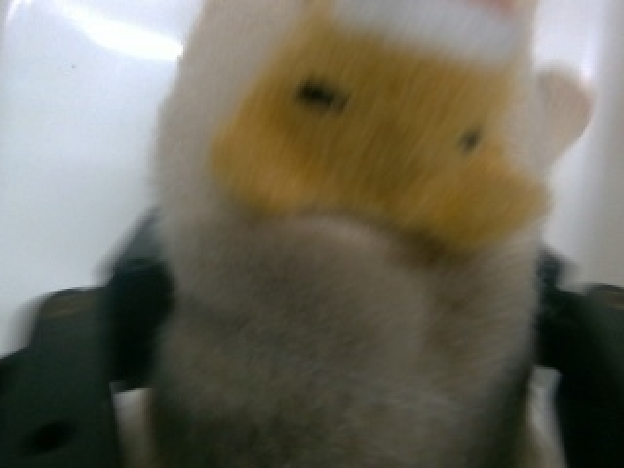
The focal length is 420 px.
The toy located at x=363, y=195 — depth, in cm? 7.4 cm
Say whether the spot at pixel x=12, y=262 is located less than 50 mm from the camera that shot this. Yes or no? No
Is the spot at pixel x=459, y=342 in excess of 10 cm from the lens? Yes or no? No
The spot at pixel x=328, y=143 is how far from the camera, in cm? 7.4 cm
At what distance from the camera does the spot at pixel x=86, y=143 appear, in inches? 4.5 in
